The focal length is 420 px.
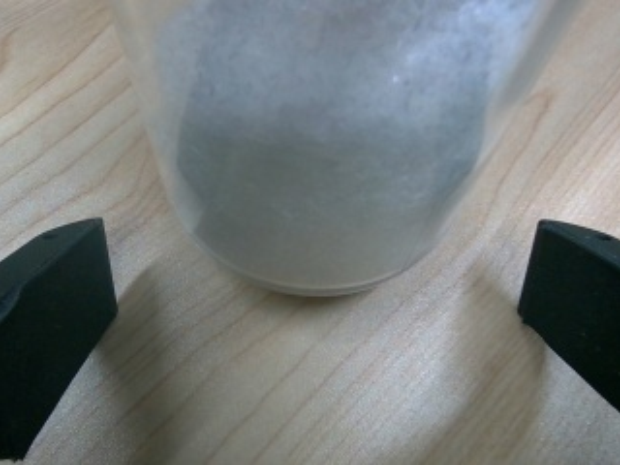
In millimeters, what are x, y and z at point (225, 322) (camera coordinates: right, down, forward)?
(-24, 26, 118)

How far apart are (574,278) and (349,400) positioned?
2.40 inches

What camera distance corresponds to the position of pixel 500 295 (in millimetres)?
127

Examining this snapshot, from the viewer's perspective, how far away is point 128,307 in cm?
11.8

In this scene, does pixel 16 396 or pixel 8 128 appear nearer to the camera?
pixel 16 396

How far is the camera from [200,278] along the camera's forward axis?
12.3 centimetres

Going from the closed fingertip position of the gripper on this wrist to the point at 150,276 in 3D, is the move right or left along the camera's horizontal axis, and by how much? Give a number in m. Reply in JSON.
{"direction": "left", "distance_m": 0.049}

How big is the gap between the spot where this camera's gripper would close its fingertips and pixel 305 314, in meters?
0.018

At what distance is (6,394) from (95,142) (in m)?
0.103

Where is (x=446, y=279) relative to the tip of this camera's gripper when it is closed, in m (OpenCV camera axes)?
(0.038, 0.007, 0.014)

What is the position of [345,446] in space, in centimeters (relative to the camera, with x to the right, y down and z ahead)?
(0.9, 5.5, 10.8)

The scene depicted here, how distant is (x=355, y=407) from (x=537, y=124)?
11.6 centimetres

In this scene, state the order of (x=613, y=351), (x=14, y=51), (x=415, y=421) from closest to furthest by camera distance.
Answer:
(x=613, y=351), (x=415, y=421), (x=14, y=51)

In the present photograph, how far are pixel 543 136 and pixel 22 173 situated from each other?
0.178m

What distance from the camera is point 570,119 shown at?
0.154 m

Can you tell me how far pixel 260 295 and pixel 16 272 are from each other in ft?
0.220

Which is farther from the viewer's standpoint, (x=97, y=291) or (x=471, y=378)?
(x=471, y=378)

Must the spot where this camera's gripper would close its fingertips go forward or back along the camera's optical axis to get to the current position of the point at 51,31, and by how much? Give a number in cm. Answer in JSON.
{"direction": "forward", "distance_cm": 4.7}

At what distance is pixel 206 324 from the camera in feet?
0.386

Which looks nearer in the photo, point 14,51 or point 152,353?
point 152,353

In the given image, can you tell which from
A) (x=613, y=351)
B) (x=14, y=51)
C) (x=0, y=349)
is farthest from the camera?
(x=14, y=51)

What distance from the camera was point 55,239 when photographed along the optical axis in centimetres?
7.6

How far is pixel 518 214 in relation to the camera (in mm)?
138

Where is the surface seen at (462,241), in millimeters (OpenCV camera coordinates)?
(47, 3, 133)

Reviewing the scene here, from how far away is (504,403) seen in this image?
115 millimetres

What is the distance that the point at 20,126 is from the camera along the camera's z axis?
14.1 cm

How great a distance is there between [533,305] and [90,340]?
0.307 feet
